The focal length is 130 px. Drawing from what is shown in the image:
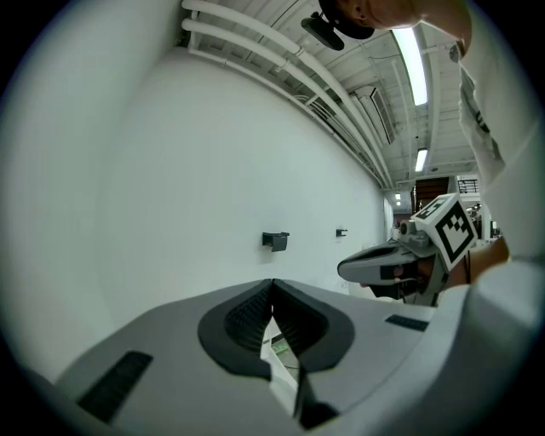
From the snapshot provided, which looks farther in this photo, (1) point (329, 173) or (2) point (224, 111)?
(1) point (329, 173)

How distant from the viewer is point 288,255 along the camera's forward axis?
106.6 cm

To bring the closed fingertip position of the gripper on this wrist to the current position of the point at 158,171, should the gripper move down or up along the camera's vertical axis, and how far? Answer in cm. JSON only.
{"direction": "up", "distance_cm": 30.4}

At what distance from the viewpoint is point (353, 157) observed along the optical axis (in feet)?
7.072

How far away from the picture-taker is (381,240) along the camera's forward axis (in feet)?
11.400

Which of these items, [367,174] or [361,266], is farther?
[367,174]

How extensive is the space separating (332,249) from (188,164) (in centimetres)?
166.8

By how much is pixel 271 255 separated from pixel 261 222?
0.889 feet

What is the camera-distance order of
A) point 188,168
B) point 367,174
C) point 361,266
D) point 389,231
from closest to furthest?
point 361,266, point 188,168, point 367,174, point 389,231

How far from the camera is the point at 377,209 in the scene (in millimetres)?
3144

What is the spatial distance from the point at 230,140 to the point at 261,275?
3.262 feet

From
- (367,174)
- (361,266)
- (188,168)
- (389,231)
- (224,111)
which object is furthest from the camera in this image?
(389,231)

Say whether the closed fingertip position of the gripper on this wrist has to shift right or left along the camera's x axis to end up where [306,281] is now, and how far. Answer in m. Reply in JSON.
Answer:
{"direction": "right", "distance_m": 0.346}

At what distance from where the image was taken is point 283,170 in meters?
1.065

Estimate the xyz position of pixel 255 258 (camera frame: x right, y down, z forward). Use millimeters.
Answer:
(-114, 295, 886)

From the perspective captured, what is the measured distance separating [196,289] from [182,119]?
3.495 feet

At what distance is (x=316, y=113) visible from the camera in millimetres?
1378

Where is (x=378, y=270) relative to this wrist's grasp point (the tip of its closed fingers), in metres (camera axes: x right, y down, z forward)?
(0.121, 0.011, 0.012)

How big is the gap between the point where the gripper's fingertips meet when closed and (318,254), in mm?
1349

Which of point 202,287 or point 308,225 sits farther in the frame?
point 308,225

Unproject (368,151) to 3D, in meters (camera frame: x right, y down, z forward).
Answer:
(1.741, -1.184, 1.837)

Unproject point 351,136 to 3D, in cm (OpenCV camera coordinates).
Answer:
(129.6, -130.3, 168.6)

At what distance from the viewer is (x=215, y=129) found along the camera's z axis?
73.5 centimetres

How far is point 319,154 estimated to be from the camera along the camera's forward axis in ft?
4.608

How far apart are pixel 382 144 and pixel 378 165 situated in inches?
27.38

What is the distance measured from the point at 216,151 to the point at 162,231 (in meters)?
0.582

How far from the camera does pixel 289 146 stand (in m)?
1.114
